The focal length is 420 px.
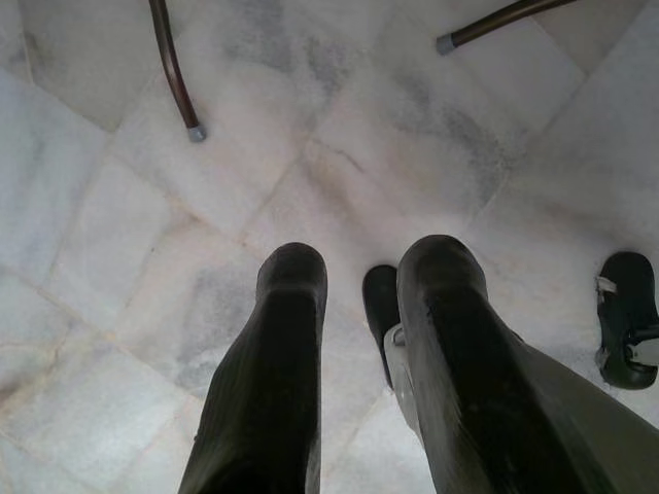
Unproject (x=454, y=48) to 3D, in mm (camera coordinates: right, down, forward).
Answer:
(178, -286, 600)

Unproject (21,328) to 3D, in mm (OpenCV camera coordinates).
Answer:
(-502, 135, 664)

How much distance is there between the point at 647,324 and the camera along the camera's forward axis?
552 millimetres

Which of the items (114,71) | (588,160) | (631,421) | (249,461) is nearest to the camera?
(249,461)

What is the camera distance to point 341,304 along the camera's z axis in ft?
2.038

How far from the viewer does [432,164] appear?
0.606 m

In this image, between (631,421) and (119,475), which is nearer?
(631,421)

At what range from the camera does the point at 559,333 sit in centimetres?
59.6

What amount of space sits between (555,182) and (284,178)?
0.393 metres

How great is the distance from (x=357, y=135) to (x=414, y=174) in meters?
0.102

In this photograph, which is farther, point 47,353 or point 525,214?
point 47,353

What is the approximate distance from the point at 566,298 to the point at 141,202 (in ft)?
2.138

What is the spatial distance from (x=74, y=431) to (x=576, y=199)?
0.849m

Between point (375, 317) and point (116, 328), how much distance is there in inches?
16.00

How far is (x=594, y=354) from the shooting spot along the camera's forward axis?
59.6 cm

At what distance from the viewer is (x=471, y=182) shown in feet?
1.977

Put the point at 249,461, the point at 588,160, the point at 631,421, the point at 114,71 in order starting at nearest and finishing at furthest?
the point at 249,461
the point at 631,421
the point at 588,160
the point at 114,71

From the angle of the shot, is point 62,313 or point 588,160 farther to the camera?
point 62,313

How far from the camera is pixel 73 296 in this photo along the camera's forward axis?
2.148 feet

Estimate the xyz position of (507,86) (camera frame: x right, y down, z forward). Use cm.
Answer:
(25.2, -22.9, 59.5)

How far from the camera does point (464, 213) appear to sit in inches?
23.79

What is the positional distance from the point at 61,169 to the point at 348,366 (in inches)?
21.48

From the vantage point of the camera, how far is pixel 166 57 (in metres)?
0.537
